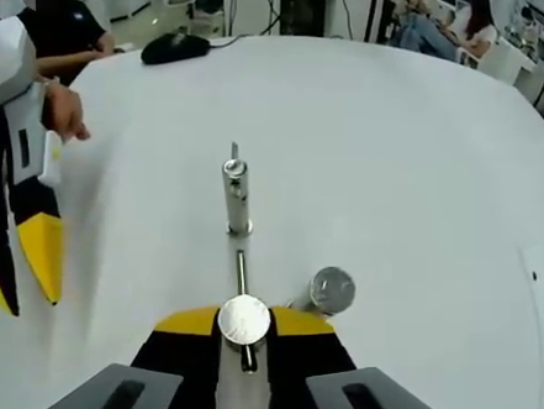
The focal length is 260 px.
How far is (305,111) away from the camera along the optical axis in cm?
26.8

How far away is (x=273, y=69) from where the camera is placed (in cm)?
32.3

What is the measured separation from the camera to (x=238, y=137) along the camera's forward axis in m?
0.238

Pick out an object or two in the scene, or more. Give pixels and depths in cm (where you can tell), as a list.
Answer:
- black mouse [177, 43]: 32.2 cm
- thin cotter pin [239, 267]

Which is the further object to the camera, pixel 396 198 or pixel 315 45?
pixel 315 45

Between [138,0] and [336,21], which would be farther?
[138,0]

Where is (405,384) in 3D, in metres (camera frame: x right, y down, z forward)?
(0.092, 0.116, 0.124)

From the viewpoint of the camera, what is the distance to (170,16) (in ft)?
8.675

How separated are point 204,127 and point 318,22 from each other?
652 mm

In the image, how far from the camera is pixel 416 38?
1330 millimetres

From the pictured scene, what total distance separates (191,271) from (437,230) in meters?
0.199

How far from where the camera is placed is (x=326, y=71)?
33.1 cm

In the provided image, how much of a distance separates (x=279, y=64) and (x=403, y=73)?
0.217m

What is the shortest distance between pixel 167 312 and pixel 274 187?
122 millimetres

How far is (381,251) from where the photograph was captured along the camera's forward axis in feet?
0.590

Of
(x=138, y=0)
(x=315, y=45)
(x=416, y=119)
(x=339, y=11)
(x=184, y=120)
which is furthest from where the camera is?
(x=138, y=0)

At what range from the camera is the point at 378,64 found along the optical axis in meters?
0.367

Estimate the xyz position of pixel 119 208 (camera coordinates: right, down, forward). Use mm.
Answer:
(-122, 4, 185)
